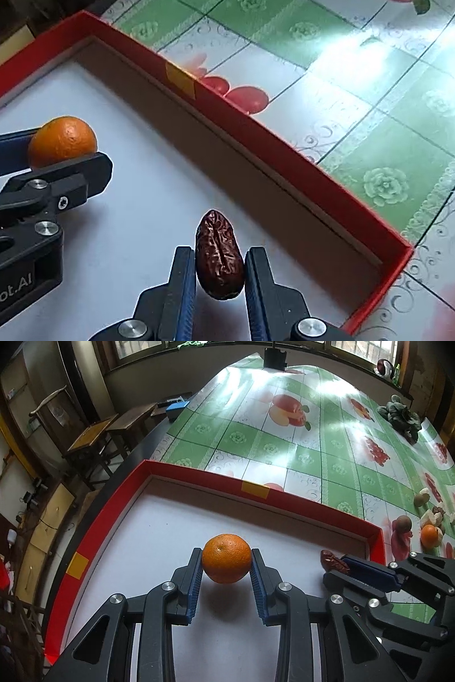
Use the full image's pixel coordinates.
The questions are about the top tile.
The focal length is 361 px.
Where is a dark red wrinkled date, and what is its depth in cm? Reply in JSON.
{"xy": [218, 262], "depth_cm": 11.8}
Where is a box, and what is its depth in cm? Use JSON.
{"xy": [326, 197], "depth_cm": 13.6}
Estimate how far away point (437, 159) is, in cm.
15.5
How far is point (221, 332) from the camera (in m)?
0.127
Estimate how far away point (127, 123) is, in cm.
20.0
